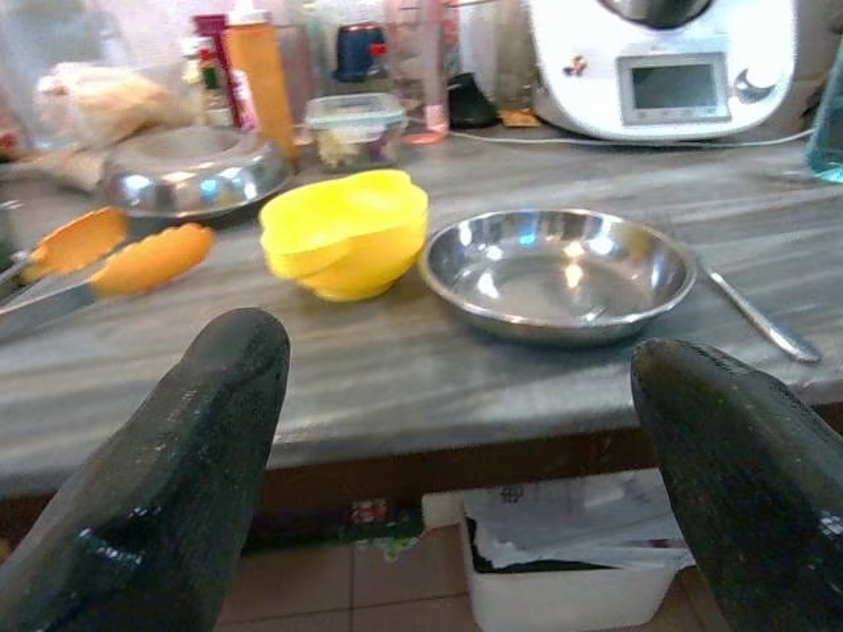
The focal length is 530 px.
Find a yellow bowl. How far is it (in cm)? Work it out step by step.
Position in the image: (348, 233)
Endpoints: (266, 257), (428, 221)
Apparent size = √((428 − 266)² + (257 − 221)²) = 166 px
True size ≈ 10.3 cm
Depth = focal length × true size / apparent size = 530 × 10.3 / 166 = 32.9 cm
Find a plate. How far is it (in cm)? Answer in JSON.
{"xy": [561, 275], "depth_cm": 35.3}
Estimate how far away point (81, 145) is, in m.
0.545
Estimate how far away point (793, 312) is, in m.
0.315
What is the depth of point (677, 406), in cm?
8.5
